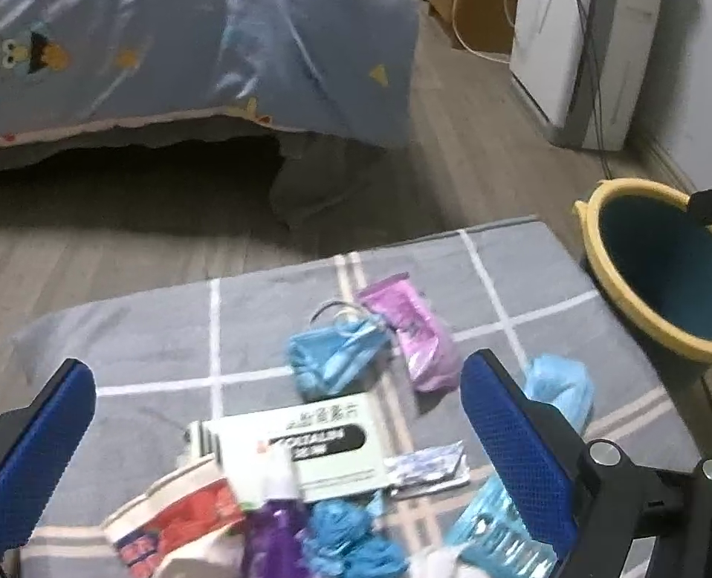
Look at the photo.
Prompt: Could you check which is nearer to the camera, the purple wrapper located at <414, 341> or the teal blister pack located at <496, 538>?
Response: The teal blister pack.

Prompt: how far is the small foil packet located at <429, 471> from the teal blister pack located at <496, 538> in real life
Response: 0.07m.

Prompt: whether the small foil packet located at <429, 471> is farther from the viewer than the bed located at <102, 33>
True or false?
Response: False.

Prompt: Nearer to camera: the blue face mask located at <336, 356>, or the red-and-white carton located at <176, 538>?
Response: The red-and-white carton.

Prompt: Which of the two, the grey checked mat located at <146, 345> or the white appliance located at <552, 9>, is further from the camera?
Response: The white appliance.

